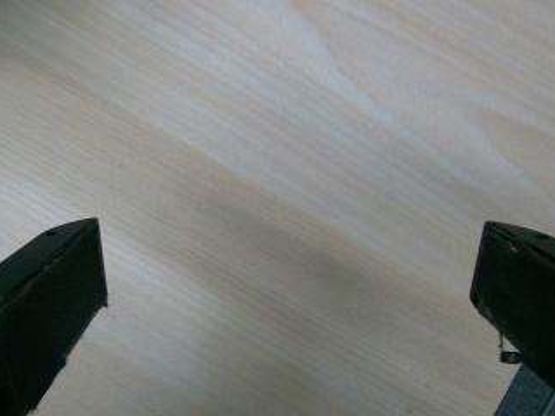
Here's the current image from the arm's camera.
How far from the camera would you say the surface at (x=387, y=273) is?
6 in
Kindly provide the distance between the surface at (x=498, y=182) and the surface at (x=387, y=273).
2 in
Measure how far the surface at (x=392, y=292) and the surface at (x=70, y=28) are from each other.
6 in
